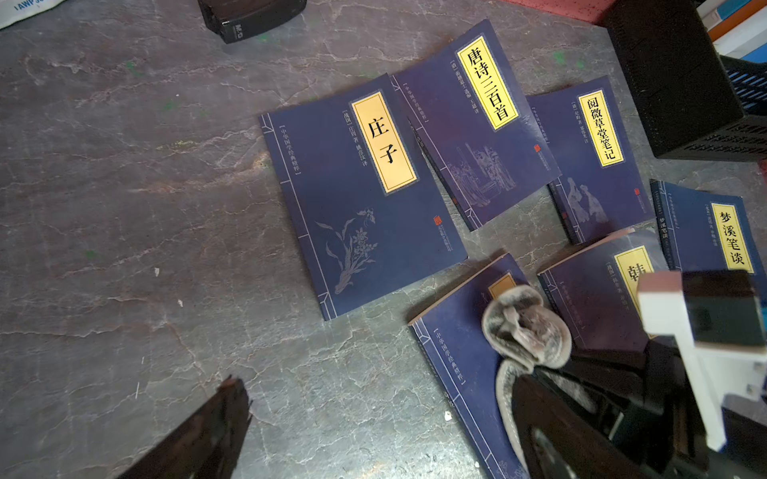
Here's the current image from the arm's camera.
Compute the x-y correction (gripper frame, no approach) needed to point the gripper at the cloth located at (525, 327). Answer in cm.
right by 12.3 / down by 7.9
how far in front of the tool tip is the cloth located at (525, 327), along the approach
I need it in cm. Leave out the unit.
10.9
